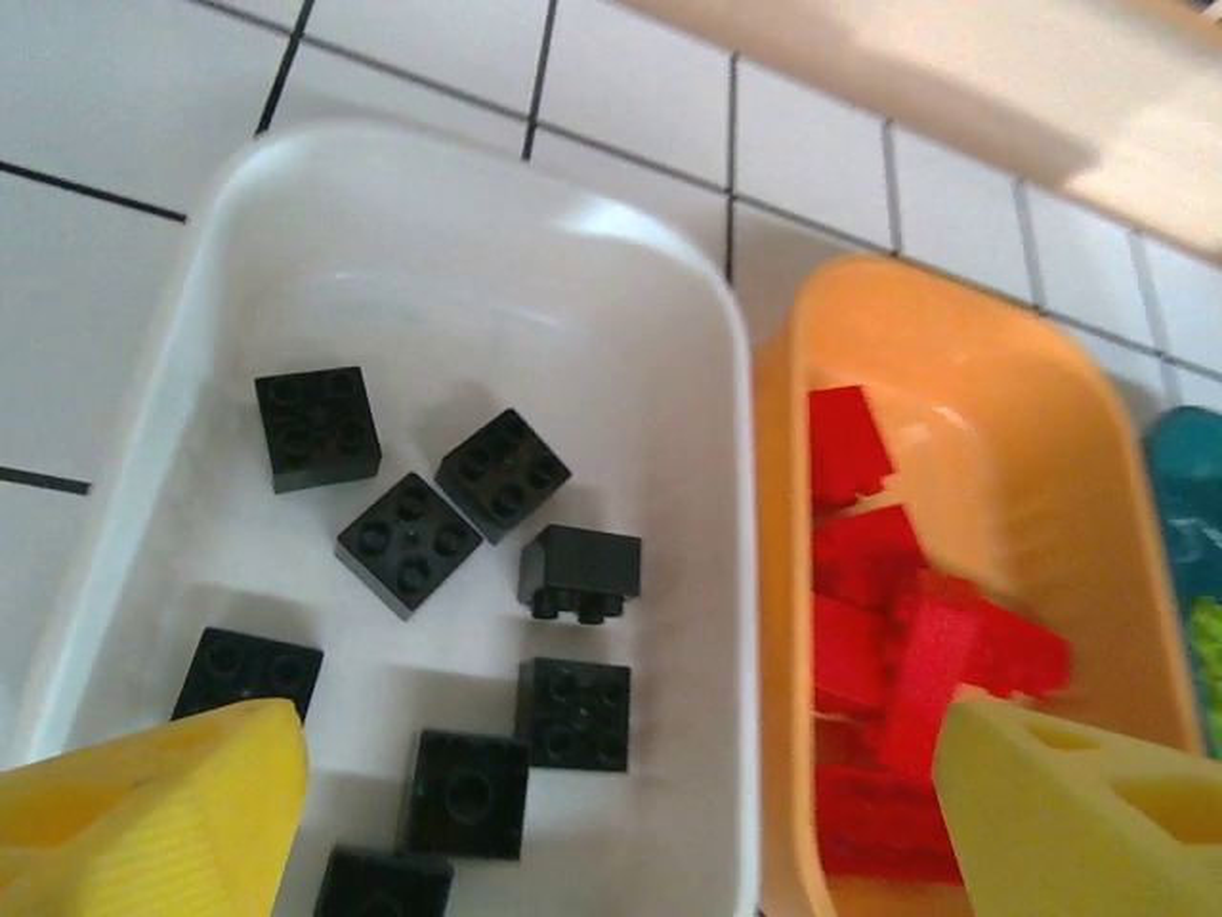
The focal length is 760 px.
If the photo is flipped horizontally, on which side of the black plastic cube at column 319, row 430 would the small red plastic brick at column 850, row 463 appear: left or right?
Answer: left
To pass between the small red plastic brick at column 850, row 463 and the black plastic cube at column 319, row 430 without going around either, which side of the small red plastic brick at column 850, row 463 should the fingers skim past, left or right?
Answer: left
